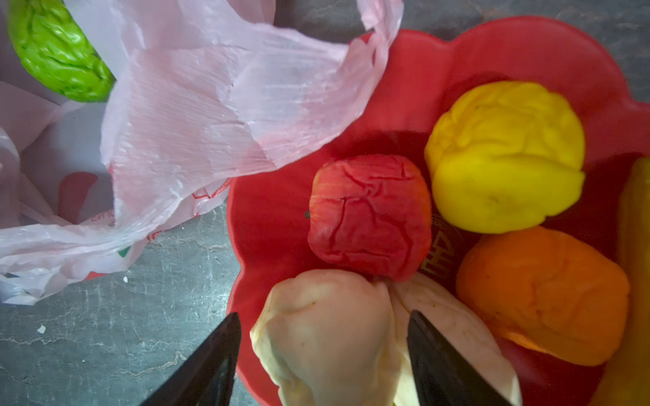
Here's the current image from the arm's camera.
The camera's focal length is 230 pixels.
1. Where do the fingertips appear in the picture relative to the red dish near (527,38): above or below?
below
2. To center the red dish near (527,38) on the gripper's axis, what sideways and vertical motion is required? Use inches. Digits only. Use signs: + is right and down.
[4.2, -4.1]
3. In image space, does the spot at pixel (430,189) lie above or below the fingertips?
above
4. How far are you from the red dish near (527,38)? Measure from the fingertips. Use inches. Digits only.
6.6
